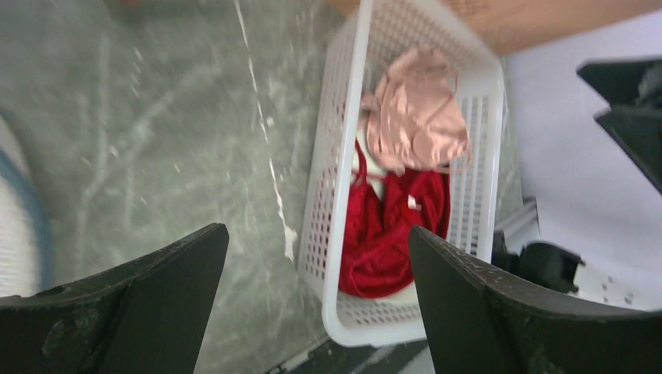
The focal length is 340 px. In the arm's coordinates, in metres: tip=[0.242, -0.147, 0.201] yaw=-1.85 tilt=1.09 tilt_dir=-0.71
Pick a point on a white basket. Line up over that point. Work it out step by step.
White basket: at (392, 25)
Where the gripper would land: (187, 215)
Gap right in the picture ≈ 0.190 m
Gap up in the picture ≈ 0.211 m
Picture right, in the arm's axes = (cos(yaw), sin(yaw)) = (cos(-1.85), sin(-1.85)) = (-0.276, -0.961)
Picture up, in the arm's axes = (-sin(yaw), cos(yaw)) = (0.961, -0.276)
Move = gap right * picture right + gap up * picture up = 0.190 * (-0.276, -0.961) + 0.211 * (0.961, -0.276) = (0.150, -0.241) m
Target = tip + move = (0.242, -0.147) + (0.150, -0.241) = (0.392, -0.388) m
Distance to move = sqrt(0.150^2 + (-0.241)^2) = 0.284 m
Lined up before the move (within 0.02 m)? 0.284 >= 0.02, so no
